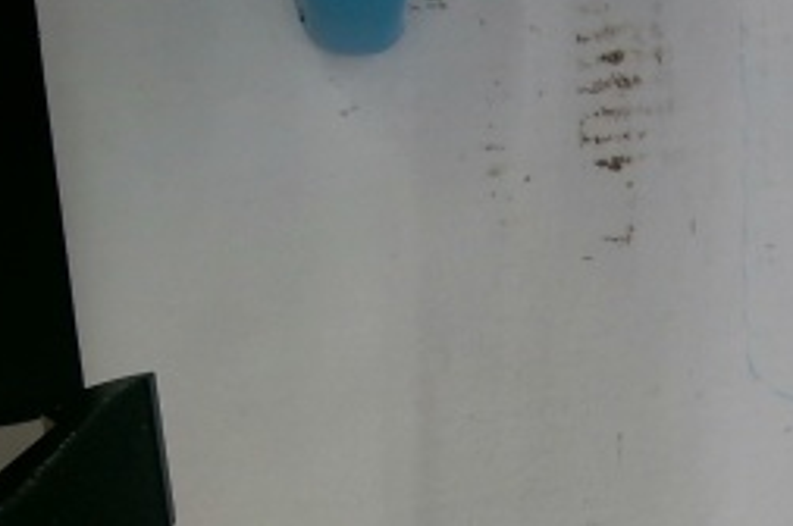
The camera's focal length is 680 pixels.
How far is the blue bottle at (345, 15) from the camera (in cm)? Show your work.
Physical size ≈ 3.7 cm
Opposite edges: (302, 15), (402, 15)
Apparent size = 402 − 302 = 100 px
Distance = focal length × physical size ÷ apparent size = 680 × 3.7 ÷ 100 = 25.2 cm
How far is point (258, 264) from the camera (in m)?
0.293
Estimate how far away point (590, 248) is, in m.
0.306
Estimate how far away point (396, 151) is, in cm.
29.3
